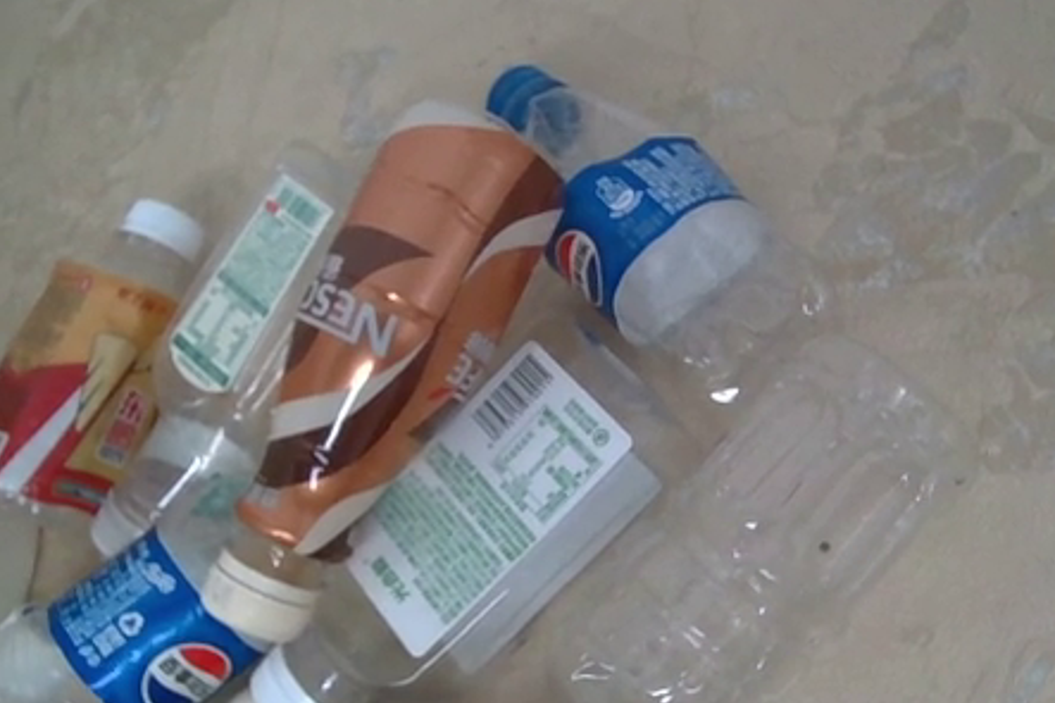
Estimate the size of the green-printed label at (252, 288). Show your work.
Real size ≈ 7.5 cm
Opposite edges: (189, 378), (316, 199)
Apparent size = √((316 - 189)² + (378 - 199)²) = 219 px
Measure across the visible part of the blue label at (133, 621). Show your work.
Real size ≈ 5.2 cm
Opposite edges: (95, 574), (200, 701)
Apparent size = √((200 - 95)² + (701 - 574)²) = 165 px
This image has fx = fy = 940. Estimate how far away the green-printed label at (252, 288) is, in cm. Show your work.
Distance from the camera = focal length × real size / apparent size = 940 × 7.5 / 219 = 32.2 cm
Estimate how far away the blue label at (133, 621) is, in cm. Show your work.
Distance from the camera = focal length × real size / apparent size = 940 × 5.2 / 165 = 29.6 cm
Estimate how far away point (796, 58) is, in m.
0.348
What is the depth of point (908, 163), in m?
0.322
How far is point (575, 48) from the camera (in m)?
0.381
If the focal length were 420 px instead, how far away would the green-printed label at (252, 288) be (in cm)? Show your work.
Distance from the camera = focal length × real size / apparent size = 420 × 7.5 / 219 = 14.4 cm
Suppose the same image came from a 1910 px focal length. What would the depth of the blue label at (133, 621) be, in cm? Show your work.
Distance from the camera = focal length × real size / apparent size = 1910 × 5.2 / 165 = 60.2 cm
